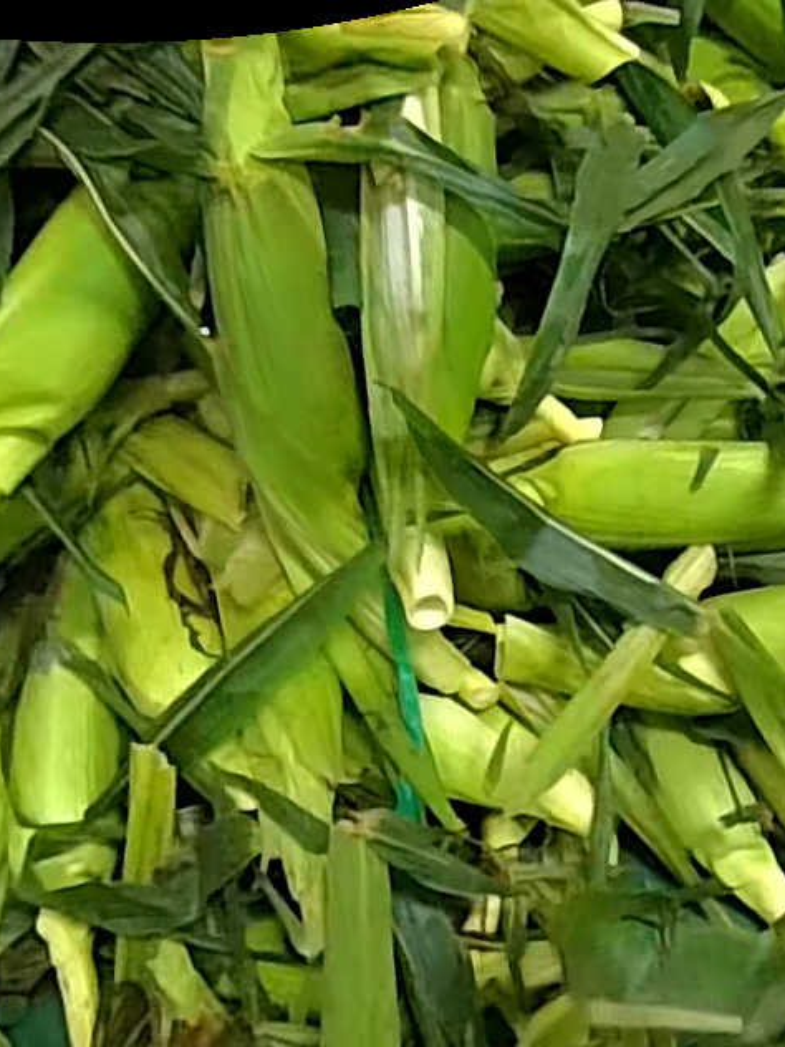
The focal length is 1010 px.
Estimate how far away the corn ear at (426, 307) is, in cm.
46.9
